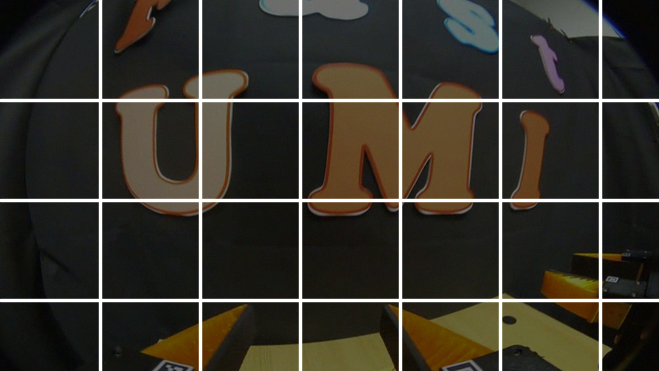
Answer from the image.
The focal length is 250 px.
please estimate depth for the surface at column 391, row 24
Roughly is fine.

approx. 477 millimetres

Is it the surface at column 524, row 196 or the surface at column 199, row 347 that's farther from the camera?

the surface at column 524, row 196

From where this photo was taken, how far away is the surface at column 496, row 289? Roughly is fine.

approx. 631 millimetres

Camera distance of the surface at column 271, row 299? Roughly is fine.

approx. 486 millimetres

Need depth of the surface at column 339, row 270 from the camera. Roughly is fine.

approx. 511 millimetres

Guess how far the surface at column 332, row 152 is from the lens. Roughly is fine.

approx. 468 millimetres

